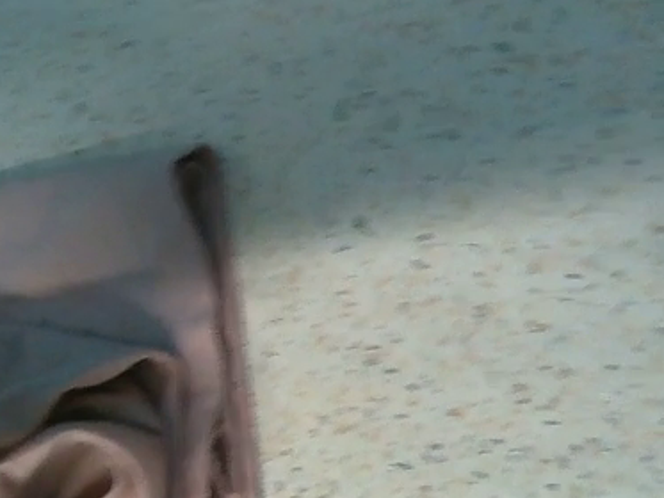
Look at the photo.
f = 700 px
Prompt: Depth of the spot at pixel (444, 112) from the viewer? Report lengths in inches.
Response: 7.2 in

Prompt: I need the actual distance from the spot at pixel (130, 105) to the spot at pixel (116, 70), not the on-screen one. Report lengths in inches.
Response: 0.5 in

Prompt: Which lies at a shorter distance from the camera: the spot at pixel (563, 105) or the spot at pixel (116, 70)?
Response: the spot at pixel (563, 105)

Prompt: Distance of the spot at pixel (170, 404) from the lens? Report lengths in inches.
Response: 8.3 in

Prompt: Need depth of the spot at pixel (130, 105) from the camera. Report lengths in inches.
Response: 9.2 in

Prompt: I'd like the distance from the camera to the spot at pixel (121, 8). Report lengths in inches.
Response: 9.3 in

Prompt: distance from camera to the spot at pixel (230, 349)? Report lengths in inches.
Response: 8.4 in

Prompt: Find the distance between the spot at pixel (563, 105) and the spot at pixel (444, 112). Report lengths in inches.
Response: 1.2 in

